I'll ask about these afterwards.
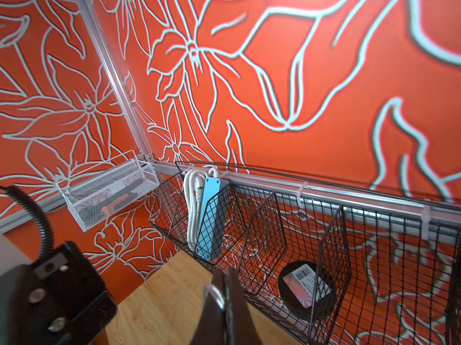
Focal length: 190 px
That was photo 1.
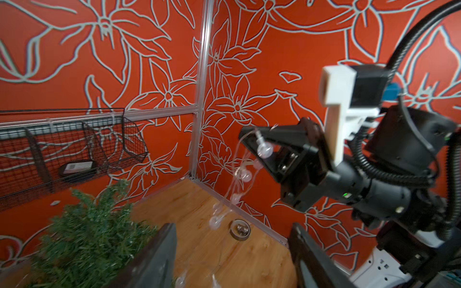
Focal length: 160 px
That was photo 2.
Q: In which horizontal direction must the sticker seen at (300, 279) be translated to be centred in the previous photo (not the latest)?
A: left
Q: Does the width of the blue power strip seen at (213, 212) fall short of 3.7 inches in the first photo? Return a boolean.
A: true
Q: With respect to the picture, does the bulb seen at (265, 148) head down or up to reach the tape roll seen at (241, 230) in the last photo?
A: down
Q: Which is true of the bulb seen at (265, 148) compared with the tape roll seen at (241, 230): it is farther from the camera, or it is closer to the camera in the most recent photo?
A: closer
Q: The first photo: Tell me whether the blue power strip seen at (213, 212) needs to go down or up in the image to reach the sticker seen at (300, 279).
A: down
